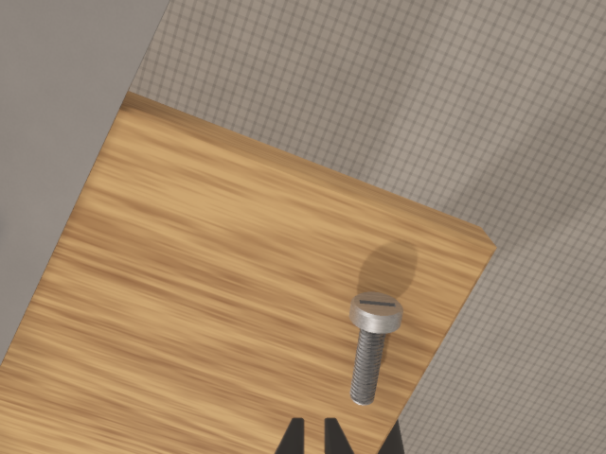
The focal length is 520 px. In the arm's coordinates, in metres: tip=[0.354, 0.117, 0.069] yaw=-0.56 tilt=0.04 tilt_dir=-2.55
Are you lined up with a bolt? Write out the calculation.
Bolt: pixel (374, 325)
Spot straight below the gripper: (316, 288)
Offset right in the image ≈ 0.024 m
Offset up in the image ≈ -0.005 m
Image right, in the arm's axes = (cos(yaw), sin(yaw)) = (cos(-0.56), sin(-0.56)) = (0.847, -0.531)
Image up, in the arm's axes = (-sin(yaw), cos(yaw)) = (0.531, 0.847)
Move = offset right · image right + offset up · image up = 0.024 · (0.847, -0.531) + (-0.005) · (0.531, 0.847) = (0.018, -0.017) m
Goal = tip + move = (0.354, 0.117) + (0.018, -0.017) = (0.372, 0.100) m
Length of the move = √(0.018² + (-0.017)²) = 0.025 m
Lined up (within 0.02 m)? 0.025 ≥ 0.02, so no
